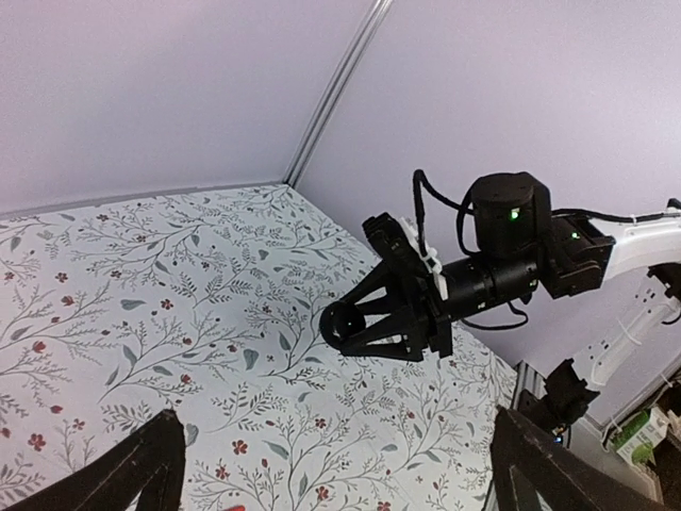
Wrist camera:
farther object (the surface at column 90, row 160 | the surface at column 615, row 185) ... surface at column 615, row 185
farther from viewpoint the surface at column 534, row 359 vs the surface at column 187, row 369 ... surface at column 534, row 359
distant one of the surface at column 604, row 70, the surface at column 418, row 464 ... surface at column 604, row 70
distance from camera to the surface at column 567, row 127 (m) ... 0.592
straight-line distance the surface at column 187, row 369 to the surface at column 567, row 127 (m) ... 0.761
